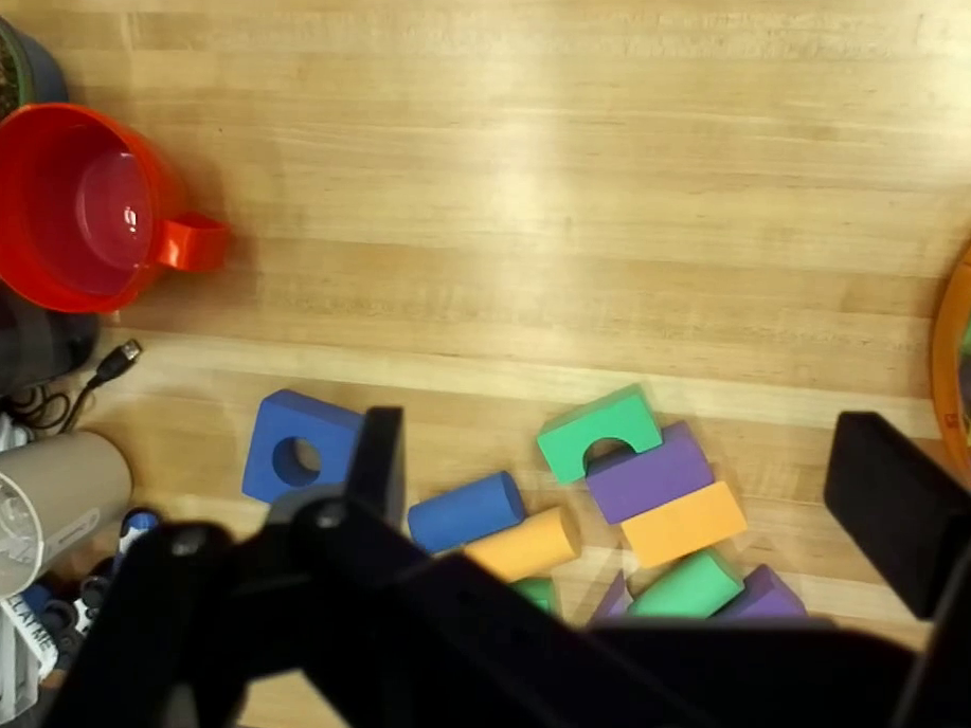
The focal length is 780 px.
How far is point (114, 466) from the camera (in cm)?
61.7
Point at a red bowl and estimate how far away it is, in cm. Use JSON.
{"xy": [65, 206], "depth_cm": 58.2}
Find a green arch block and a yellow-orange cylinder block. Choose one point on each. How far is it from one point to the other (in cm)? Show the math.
Green arch block: pixel (599, 431), depth: about 51.5 cm
Yellow-orange cylinder block: pixel (529, 546), depth: about 53.2 cm
Offset across the image: about 9.3 cm
Depth offset = 53.2 - 51.5 = 1.7 cm
Total distance = sqrt(offset across the image^2 + depth offset^2) = sqrt(9.3^2 + 1.7^2) = 9.5 cm
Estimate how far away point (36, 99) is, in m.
0.543
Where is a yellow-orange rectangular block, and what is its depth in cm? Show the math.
Pixel: (684, 525)
Opposite edges: (631, 549), (738, 503)
Apparent size = sqrt((738 - 631)^2 + (549 - 503)^2) = 116 px
Physical size: about 7.6 cm
Depth = focal length * physical size / apparent size = 780 * 7.6 / 116 = 51.1 cm
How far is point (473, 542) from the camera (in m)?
0.548
